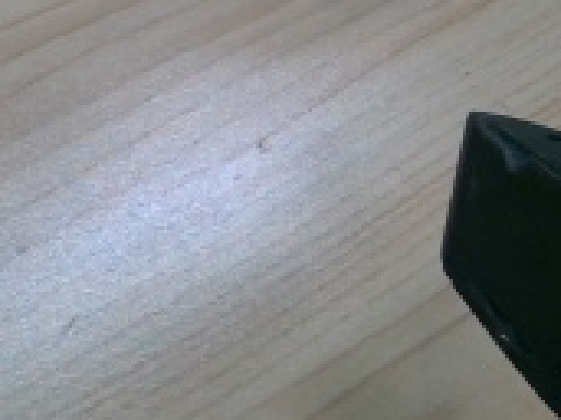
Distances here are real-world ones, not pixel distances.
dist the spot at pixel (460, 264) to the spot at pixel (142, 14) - 7.9 cm
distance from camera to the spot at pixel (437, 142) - 15.1 cm
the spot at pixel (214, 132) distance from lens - 13.4 cm
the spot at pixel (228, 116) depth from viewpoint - 13.6 cm
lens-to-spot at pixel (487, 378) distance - 13.0 cm
